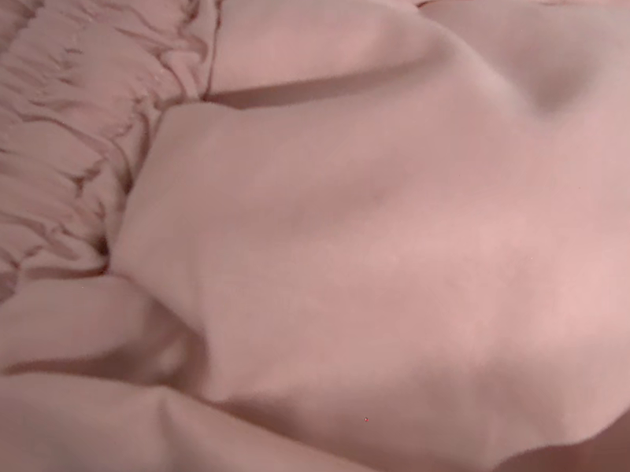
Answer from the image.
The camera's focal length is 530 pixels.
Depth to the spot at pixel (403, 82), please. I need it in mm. 115 millimetres
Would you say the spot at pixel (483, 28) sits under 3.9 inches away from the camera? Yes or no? No
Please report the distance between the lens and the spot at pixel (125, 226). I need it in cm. 11.1 centimetres
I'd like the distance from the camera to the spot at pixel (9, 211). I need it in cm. 11.3 centimetres
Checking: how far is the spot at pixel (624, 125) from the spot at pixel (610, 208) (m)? 0.020 metres
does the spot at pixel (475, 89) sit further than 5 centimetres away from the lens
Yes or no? Yes
